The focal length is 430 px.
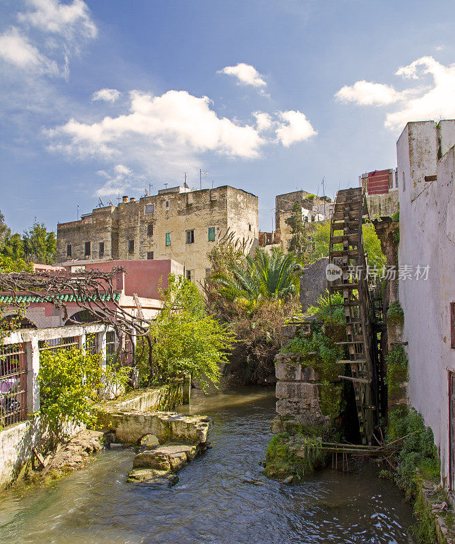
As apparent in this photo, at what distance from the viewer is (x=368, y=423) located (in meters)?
9.38

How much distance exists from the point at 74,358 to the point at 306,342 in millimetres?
5214

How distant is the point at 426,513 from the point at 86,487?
601 centimetres

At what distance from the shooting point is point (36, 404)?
8.86m

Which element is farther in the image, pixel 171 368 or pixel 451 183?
pixel 171 368

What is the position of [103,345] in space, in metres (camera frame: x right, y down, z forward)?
(-3.48, 2.04, 11.92)

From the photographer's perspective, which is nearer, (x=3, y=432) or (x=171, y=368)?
(x=3, y=432)

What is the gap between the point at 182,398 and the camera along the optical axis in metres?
15.2

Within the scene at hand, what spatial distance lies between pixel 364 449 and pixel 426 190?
16.7ft

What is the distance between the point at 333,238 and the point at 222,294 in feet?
35.1

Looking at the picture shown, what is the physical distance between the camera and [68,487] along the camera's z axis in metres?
8.12

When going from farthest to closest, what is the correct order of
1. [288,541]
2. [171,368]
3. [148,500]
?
[171,368]
[148,500]
[288,541]

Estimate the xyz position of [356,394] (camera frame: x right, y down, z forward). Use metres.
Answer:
(2.85, 2.69, 9.40)

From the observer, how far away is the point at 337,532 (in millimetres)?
6559

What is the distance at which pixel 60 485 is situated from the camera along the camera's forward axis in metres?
8.20

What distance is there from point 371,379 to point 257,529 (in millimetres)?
3781

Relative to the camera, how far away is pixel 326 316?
33.9ft

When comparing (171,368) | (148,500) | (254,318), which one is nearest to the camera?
(148,500)

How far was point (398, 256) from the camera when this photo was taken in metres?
9.26

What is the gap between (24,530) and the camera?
665 cm

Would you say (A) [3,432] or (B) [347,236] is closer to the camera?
(A) [3,432]

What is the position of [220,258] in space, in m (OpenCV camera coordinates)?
(-0.40, -0.78, 24.98)

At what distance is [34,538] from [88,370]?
3651 millimetres
